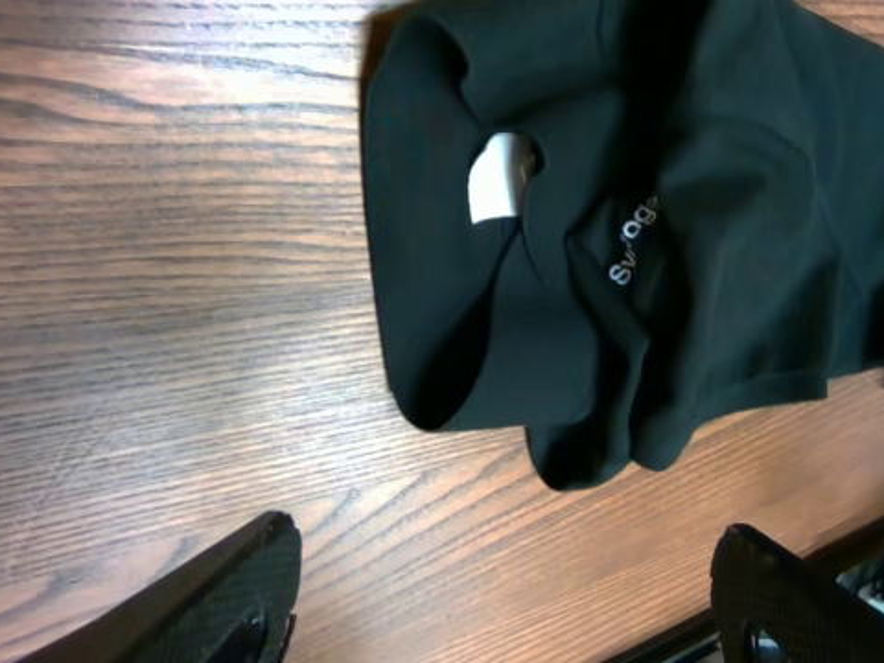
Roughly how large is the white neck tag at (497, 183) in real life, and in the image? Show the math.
True span ≈ 3.2 cm
Opposite edges: (487, 219), (511, 134)
Span in the image = √((511 − 487)² + (219 − 134)²) = 88 px
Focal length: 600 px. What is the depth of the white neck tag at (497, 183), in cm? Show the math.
Depth = focal length × true span ÷ span in the image = 600 × 3.2 ÷ 88 = 21.8 cm
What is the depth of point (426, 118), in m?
0.20
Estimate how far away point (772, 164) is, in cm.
23.3
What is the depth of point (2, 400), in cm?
17.2
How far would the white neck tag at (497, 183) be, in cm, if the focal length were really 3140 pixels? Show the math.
Depth = focal length × true span ÷ span in the image = 3140 × 3.2 ÷ 88 = 114.2 cm
